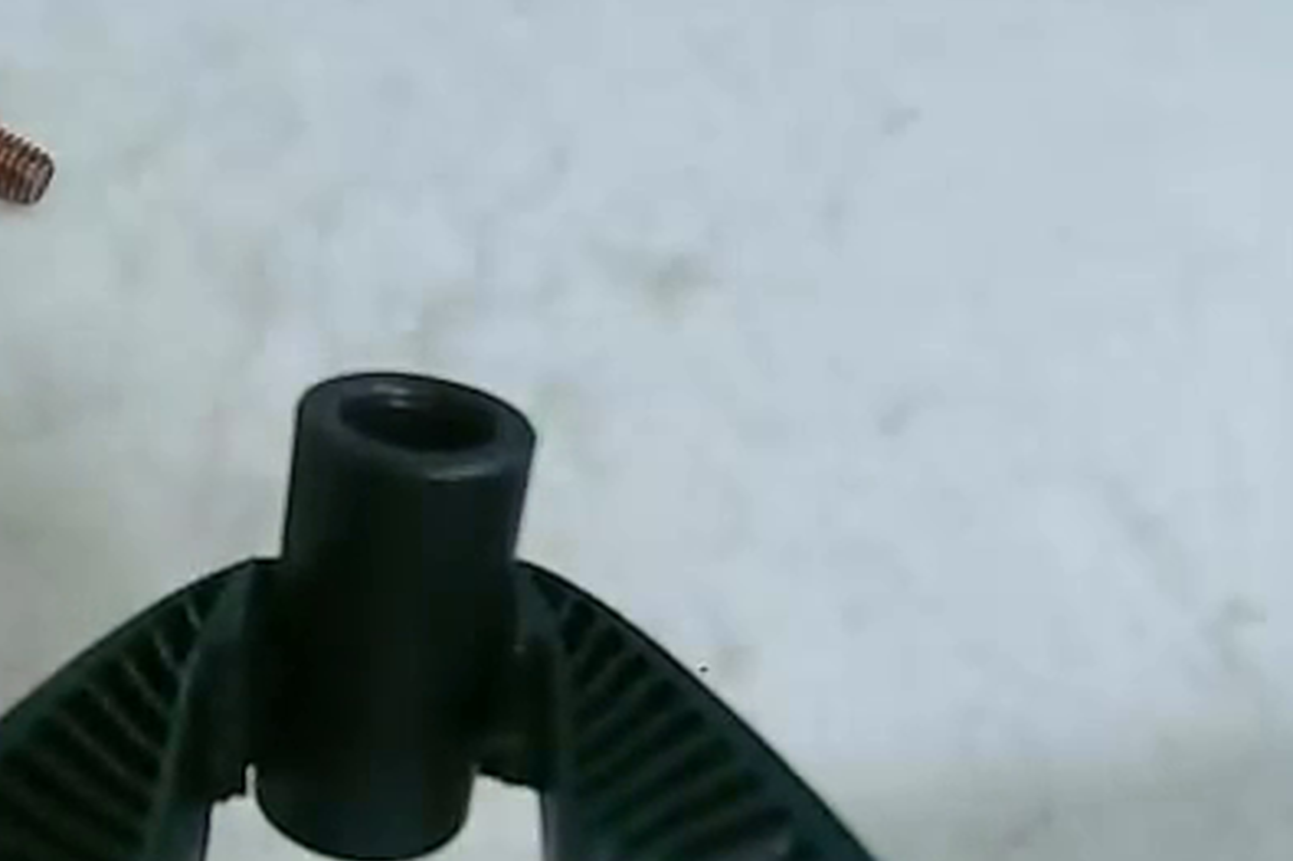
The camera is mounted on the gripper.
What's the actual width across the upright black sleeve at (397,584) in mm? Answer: 21 millimetres
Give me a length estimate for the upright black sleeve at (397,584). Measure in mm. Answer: 42 millimetres
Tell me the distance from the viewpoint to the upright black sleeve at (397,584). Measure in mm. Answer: 118 millimetres
